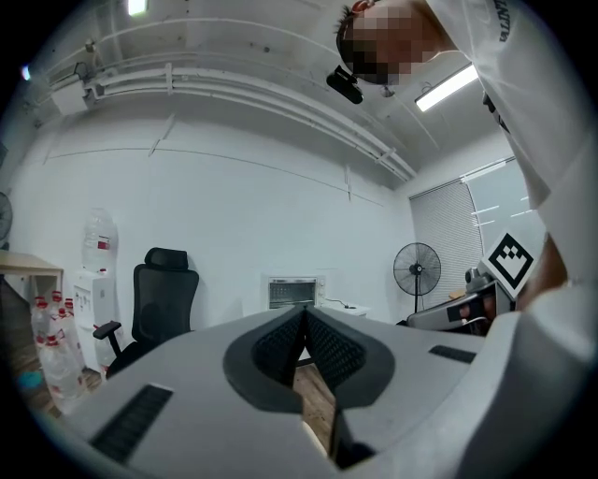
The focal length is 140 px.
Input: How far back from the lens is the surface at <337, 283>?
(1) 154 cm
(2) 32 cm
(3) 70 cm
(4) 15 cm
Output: 1
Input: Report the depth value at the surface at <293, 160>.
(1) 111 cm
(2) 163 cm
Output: 2
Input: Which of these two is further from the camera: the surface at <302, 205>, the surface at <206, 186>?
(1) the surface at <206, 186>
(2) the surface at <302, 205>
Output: 2
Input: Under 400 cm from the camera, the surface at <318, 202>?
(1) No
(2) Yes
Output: 2
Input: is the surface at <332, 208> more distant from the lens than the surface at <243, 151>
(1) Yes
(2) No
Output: 1
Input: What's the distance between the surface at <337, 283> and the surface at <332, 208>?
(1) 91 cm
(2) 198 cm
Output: 1
